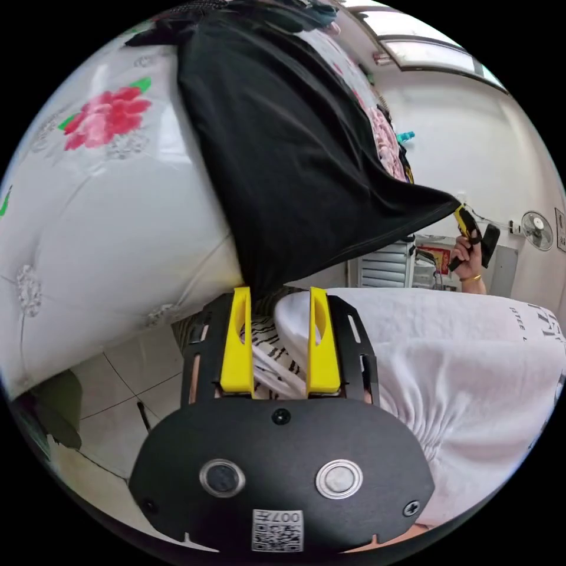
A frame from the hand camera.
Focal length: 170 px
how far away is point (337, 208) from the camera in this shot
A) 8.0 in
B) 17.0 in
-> A
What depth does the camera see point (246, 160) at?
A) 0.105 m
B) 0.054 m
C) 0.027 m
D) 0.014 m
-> A
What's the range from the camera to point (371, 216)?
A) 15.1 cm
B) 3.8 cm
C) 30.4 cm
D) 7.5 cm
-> C
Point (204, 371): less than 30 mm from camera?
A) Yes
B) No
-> B
